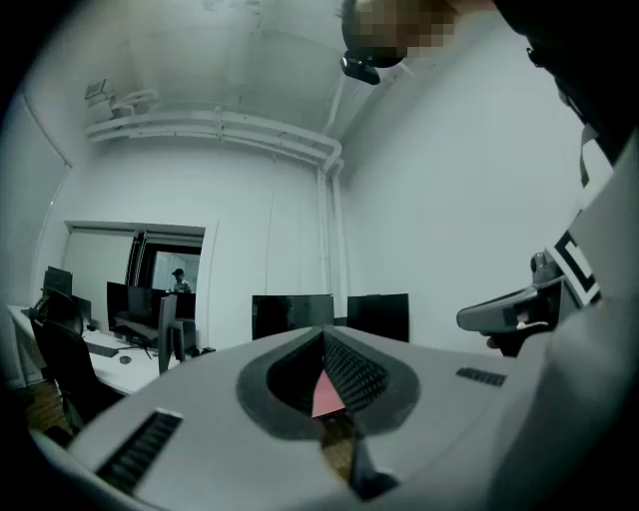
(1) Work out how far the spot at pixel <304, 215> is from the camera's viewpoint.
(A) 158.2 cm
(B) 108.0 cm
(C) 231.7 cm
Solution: A
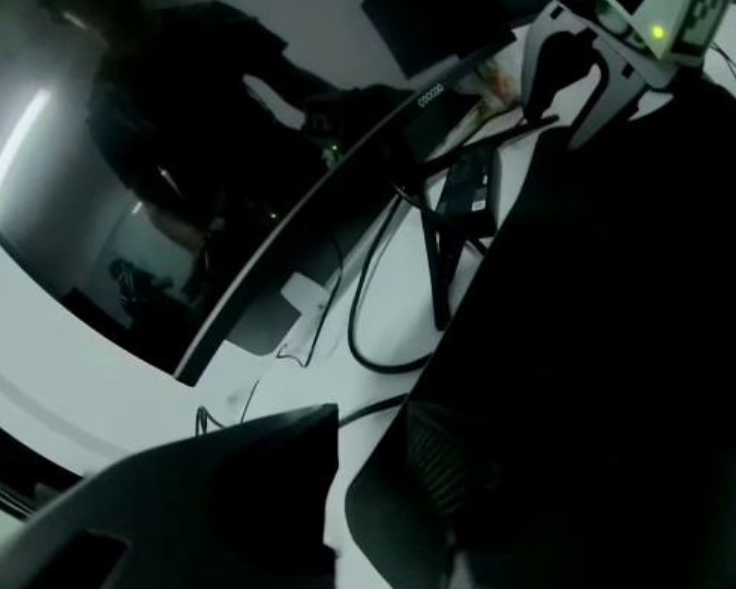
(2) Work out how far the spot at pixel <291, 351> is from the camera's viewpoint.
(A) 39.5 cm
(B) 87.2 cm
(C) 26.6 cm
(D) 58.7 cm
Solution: C
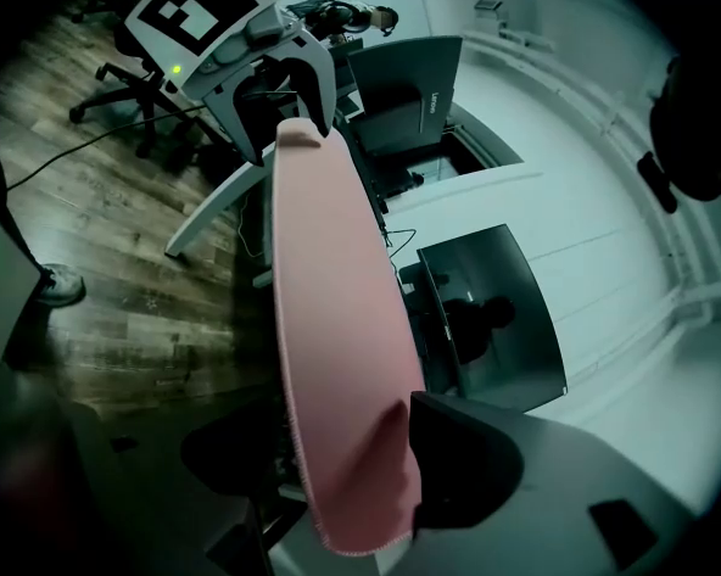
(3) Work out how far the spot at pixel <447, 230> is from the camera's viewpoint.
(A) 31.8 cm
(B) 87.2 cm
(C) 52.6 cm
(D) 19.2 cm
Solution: B
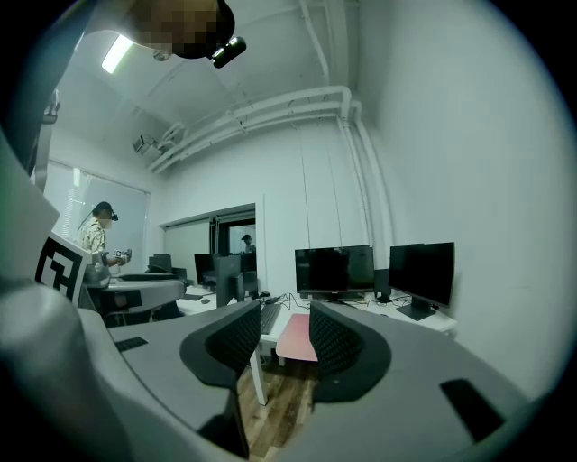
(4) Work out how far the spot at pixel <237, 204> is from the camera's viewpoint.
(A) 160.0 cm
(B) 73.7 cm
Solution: A
